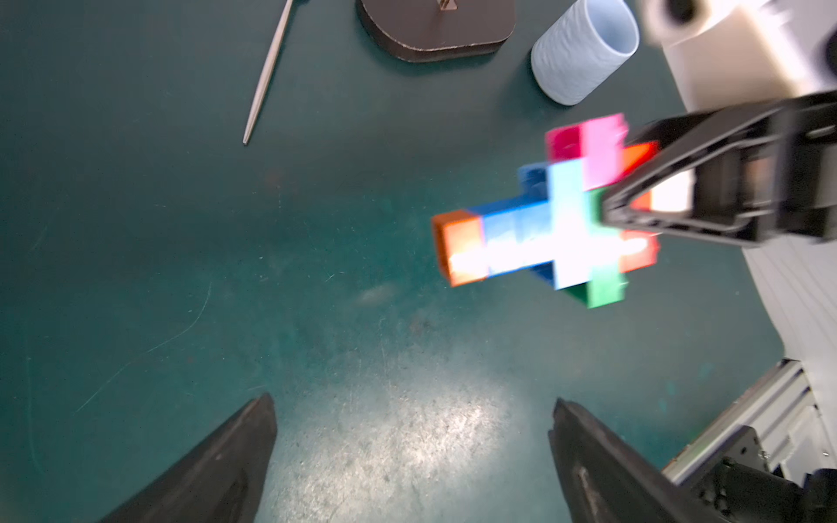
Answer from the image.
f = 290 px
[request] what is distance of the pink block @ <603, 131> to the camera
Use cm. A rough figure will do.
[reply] 13 centimetres
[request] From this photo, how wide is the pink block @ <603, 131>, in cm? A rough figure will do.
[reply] 2 centimetres
